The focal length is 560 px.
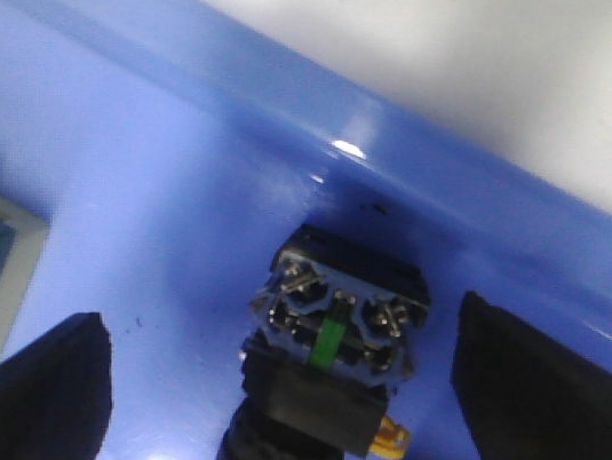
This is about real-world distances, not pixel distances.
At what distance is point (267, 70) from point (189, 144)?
0.04 meters

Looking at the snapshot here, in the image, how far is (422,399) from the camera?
0.15 m

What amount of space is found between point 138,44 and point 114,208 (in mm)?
52

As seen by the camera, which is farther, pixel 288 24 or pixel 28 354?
pixel 288 24

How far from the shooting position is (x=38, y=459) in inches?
3.18

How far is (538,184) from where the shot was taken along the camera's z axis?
110 mm

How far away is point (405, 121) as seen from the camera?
0.11 m

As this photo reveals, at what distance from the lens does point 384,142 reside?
4.45 inches

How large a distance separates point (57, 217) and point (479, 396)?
4.71 inches

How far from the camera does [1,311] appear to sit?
0.518ft

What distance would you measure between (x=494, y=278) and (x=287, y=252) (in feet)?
0.18

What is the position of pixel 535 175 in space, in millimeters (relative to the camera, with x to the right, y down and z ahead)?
(56, -13, 139)

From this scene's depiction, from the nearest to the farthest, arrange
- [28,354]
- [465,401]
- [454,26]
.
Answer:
[28,354]
[465,401]
[454,26]

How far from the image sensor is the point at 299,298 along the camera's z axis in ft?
0.39

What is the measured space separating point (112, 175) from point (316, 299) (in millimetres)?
71

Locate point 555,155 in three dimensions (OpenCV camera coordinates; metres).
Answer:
(0.060, -0.018, 0.137)

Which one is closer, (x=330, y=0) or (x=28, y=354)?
(x=28, y=354)

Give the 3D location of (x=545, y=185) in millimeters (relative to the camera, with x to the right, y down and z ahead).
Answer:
(46, -9, 111)

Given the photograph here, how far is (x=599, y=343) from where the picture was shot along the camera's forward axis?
14.2 centimetres

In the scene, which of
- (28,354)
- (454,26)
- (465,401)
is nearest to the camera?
(28,354)

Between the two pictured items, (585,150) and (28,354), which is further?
(585,150)

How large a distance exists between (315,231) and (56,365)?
6.6 cm

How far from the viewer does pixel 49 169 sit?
15.5 cm
